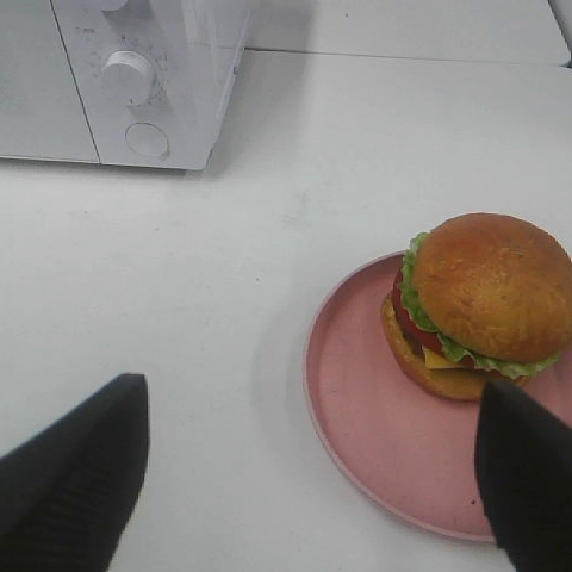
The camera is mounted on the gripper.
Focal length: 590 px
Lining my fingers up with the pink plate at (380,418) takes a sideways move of 1.7 inches right.
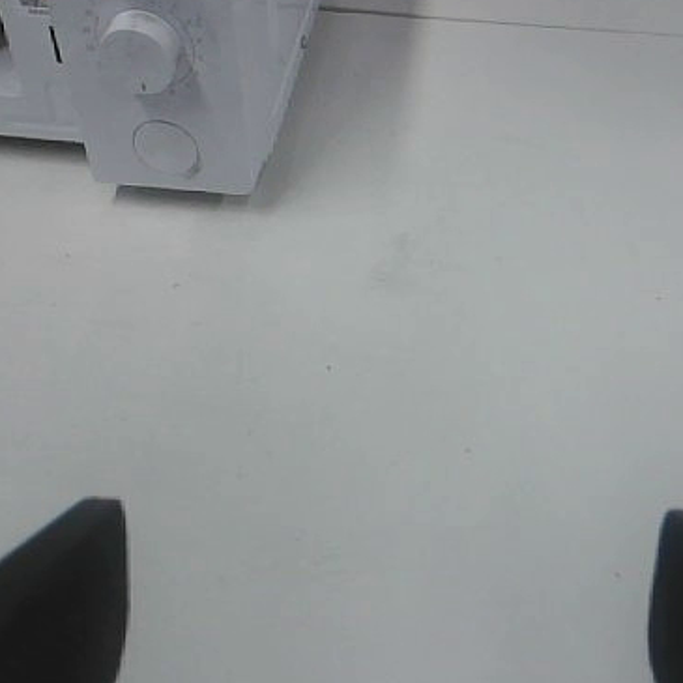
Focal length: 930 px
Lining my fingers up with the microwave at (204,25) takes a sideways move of 3.4 inches left.
